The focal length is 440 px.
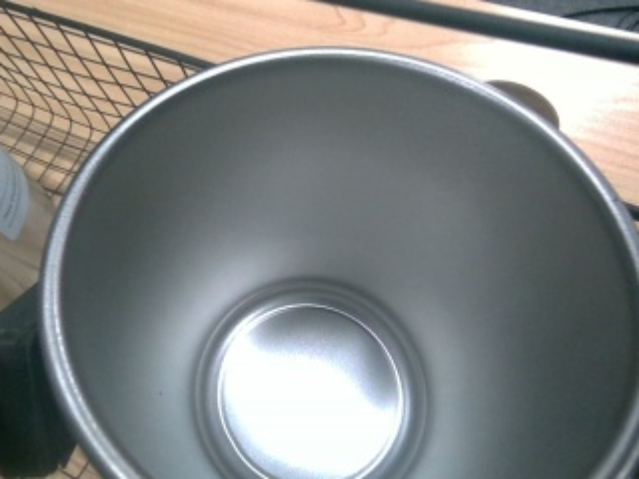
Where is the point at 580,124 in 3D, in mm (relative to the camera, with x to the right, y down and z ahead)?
(127, -57, 224)

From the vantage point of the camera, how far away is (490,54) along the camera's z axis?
9.71 inches

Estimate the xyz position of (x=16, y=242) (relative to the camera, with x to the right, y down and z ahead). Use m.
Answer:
(-0.121, 0.001, 0.162)

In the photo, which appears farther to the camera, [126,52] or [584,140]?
[126,52]

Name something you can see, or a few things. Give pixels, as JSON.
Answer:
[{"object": "basket mesh", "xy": [60, 90]}, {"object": "cup", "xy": [340, 248]}]

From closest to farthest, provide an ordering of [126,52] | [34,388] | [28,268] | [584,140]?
[34,388]
[28,268]
[584,140]
[126,52]

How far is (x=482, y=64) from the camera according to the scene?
243 mm

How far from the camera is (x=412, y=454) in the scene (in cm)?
10.5

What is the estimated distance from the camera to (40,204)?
7.10 inches

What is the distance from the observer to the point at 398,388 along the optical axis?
0.117 meters

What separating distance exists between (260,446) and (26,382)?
65 mm

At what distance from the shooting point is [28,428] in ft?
0.201

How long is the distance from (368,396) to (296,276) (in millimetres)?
37

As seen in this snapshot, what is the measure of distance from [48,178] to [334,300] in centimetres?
16.9

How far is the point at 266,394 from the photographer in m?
0.116

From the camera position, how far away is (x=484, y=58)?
245 millimetres

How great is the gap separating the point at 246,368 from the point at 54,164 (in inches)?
6.51

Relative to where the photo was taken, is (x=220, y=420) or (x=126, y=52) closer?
(x=220, y=420)
